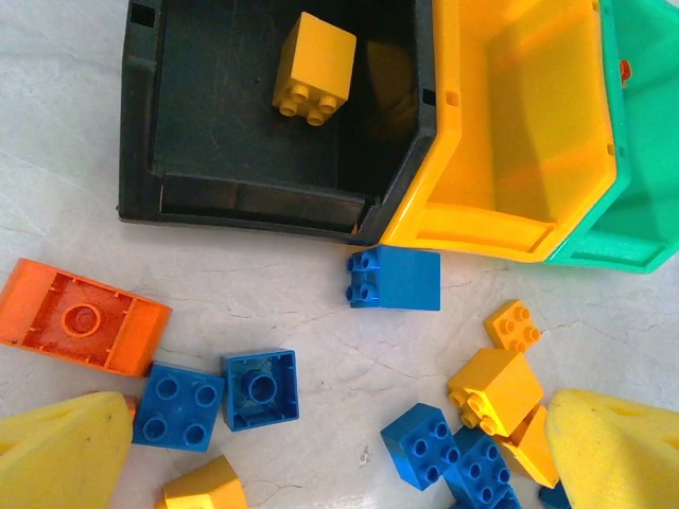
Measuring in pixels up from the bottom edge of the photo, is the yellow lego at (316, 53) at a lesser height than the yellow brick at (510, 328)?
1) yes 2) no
2
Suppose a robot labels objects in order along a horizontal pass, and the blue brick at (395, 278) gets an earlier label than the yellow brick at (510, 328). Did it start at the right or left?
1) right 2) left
2
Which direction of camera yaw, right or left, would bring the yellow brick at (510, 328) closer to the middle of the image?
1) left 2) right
2
